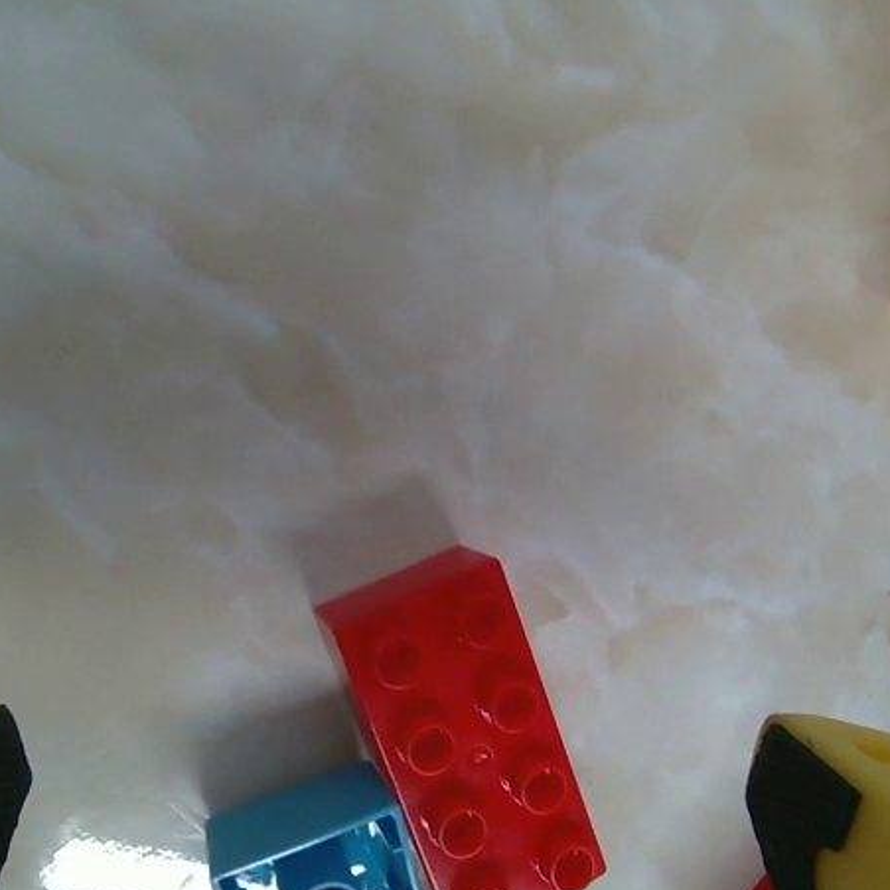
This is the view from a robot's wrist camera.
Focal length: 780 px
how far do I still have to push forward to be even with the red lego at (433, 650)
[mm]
Roughly 35 millimeters ahead of the tips.
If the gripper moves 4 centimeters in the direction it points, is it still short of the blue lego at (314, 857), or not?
No.
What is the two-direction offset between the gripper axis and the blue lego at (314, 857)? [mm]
It's 11 millimeters to the left and 43 millimeters down in the gripper's frame.
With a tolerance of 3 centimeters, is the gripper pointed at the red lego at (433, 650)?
Yes.
